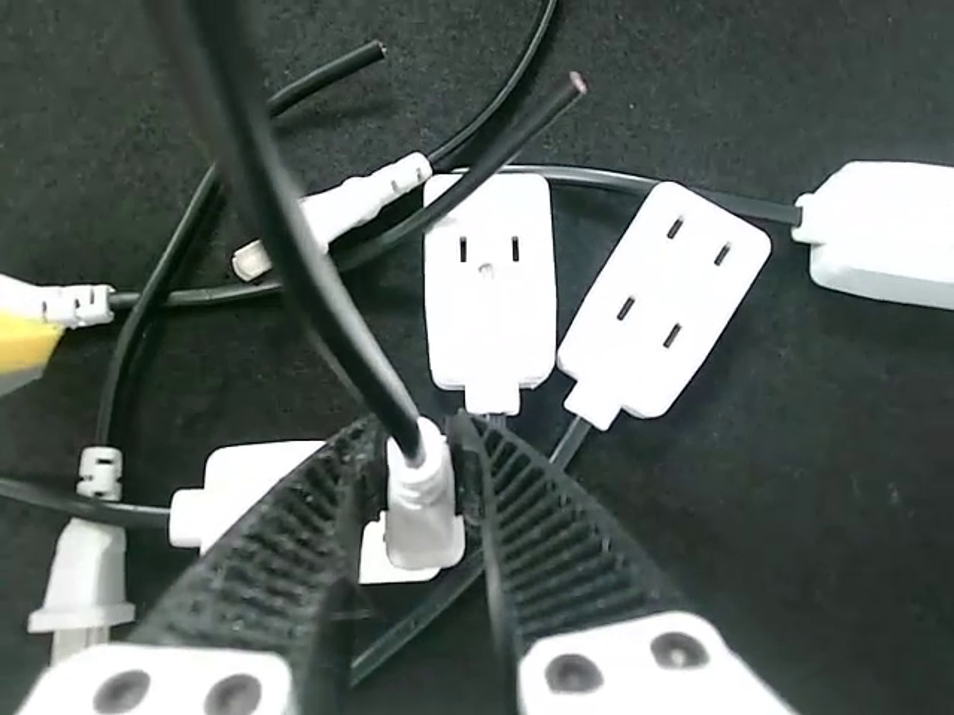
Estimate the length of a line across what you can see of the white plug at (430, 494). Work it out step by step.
Physical span ~ 1.3 cm
Endpoints: (388, 494), (455, 494)
Span in the image = 455 - 388 = 67 px
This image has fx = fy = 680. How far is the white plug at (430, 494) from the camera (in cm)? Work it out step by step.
Depth = focal length * physical span / span in the image = 680 * 1.3 / 67 = 13.2 cm
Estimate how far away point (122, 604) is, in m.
0.149
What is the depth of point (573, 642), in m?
0.078
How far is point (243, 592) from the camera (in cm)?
8.7
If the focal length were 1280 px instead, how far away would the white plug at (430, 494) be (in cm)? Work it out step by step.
Depth = focal length * physical span / span in the image = 1280 * 1.3 / 67 = 24.8 cm
